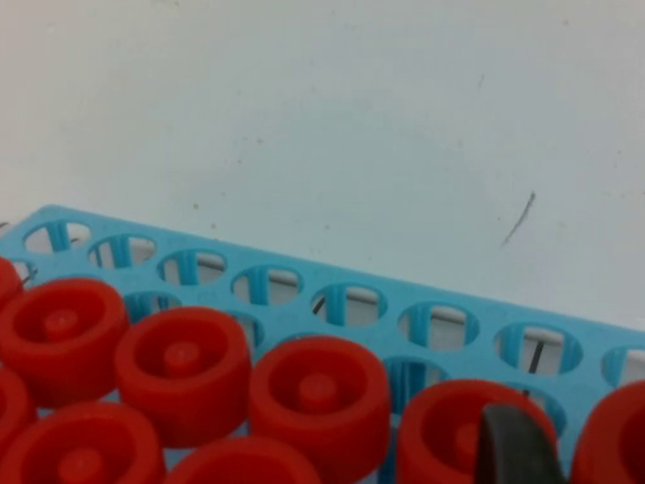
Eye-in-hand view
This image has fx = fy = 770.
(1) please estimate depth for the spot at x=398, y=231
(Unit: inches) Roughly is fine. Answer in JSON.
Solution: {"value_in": 13}
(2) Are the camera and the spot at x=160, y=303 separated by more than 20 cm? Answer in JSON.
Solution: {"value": true}
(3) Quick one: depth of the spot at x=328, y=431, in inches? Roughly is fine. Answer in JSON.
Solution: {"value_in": 5}
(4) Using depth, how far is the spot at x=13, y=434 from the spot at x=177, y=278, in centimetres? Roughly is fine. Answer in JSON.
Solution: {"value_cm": 16}
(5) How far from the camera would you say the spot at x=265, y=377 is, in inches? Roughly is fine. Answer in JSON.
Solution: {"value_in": 6}
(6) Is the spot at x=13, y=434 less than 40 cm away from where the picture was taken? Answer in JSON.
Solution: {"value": true}
